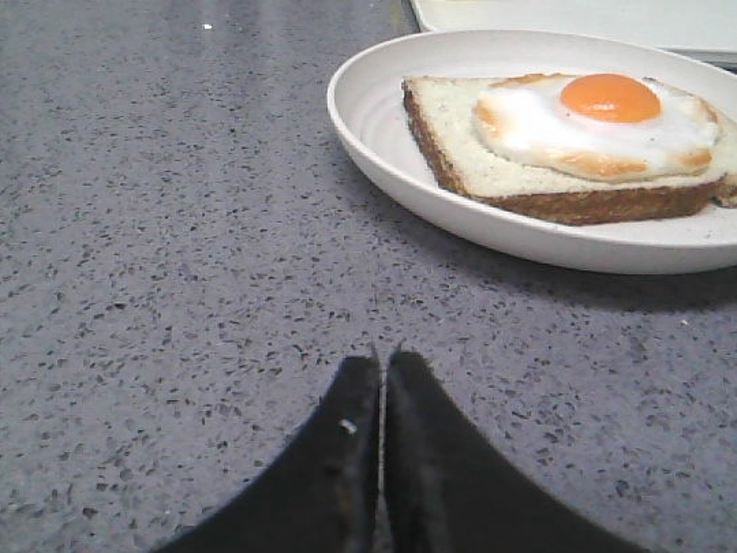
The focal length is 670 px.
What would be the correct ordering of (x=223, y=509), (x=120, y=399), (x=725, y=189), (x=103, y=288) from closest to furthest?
(x=223, y=509) → (x=120, y=399) → (x=103, y=288) → (x=725, y=189)

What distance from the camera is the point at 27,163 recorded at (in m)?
0.26

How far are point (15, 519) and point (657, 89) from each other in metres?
0.29

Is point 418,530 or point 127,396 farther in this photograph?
point 127,396

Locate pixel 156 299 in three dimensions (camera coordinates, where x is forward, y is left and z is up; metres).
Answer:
(0.203, 0.064, -0.007)

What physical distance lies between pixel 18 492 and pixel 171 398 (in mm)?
38

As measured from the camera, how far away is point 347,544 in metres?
0.07

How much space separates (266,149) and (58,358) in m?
0.13

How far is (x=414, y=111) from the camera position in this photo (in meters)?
0.29

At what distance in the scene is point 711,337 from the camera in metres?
0.20

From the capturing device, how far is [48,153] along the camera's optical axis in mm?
270

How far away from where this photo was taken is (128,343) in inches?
7.40

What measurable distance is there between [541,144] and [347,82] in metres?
0.09

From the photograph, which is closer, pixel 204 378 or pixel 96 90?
pixel 204 378

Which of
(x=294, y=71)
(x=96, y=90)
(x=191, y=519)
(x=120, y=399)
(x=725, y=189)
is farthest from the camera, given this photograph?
(x=294, y=71)

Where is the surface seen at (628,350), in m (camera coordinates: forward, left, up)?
(0.196, -0.076, -0.021)

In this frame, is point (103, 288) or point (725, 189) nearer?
point (103, 288)

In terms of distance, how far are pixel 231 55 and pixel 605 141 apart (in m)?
0.22

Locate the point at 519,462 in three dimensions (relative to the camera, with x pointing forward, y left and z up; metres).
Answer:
(0.163, -0.036, -0.044)

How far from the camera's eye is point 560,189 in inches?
9.26

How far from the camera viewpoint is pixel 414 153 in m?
0.28

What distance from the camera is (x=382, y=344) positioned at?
192 millimetres

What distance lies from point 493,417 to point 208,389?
74mm
